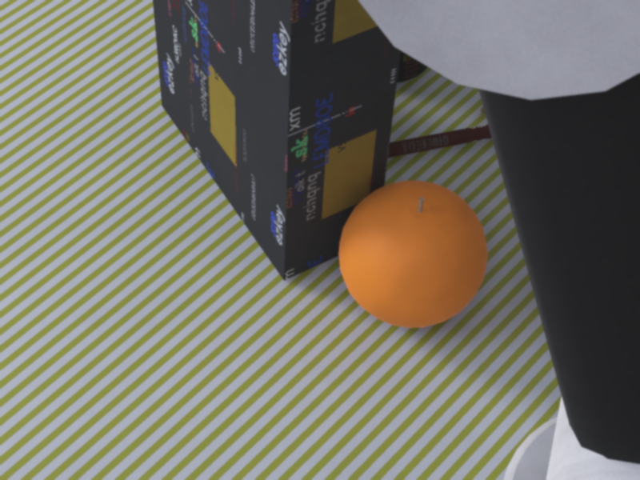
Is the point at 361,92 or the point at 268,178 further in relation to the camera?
the point at 268,178

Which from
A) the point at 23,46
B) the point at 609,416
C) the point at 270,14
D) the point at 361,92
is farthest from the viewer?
the point at 23,46

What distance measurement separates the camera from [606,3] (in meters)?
0.323

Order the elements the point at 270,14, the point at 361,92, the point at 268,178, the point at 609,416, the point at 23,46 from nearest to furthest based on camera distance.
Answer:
the point at 609,416, the point at 270,14, the point at 361,92, the point at 268,178, the point at 23,46

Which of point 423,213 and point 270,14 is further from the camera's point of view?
point 423,213

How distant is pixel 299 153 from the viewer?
65.2cm

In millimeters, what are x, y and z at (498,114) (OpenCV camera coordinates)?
(55, -39, 397)

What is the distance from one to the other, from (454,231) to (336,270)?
95 mm

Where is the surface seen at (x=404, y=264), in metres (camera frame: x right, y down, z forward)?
(0.044, 0.013, 0.664)

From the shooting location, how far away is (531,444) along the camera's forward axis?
636 mm

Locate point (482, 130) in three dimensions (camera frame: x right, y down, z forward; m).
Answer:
(0.102, -0.069, 0.800)

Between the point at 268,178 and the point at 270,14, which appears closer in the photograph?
the point at 270,14

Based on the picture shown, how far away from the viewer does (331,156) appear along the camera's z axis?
669mm

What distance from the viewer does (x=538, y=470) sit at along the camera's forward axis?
2.058 feet

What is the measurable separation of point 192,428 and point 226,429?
0.018 meters

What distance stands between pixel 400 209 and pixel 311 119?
74 mm

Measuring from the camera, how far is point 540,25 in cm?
33.4

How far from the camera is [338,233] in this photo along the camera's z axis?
72.8cm

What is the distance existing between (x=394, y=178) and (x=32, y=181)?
220 mm

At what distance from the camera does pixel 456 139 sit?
797 mm

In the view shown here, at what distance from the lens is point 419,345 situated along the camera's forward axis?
0.711 metres

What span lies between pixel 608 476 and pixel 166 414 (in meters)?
0.257

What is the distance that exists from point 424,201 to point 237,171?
4.59 inches
